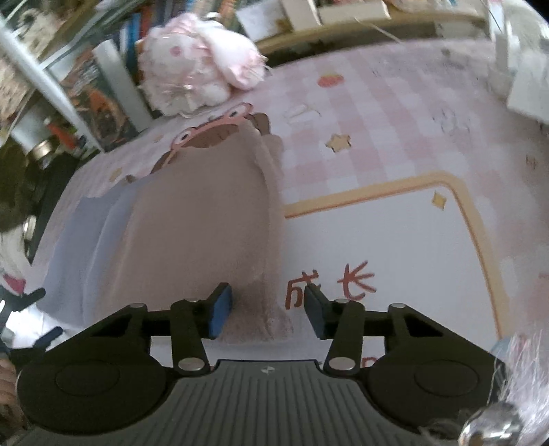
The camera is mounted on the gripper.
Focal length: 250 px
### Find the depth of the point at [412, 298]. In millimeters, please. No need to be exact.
138

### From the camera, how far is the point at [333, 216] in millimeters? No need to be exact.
192

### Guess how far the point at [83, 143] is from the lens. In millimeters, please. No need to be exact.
596

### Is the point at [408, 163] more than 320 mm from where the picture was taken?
Nope

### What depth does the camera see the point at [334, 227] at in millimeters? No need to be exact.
187

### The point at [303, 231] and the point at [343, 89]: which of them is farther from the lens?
point at [343, 89]

